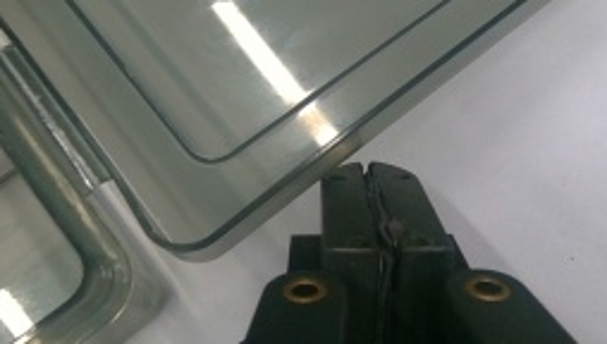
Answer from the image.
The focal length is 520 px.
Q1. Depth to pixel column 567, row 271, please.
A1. I'd estimate 10.8 cm.

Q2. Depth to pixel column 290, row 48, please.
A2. I'd estimate 12.6 cm.

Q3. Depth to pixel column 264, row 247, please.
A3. I'd estimate 11.4 cm.

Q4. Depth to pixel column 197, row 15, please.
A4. I'd estimate 12.9 cm.

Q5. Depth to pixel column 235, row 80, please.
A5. I'd estimate 12.3 cm.

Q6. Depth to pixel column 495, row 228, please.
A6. I'd estimate 11.1 cm.

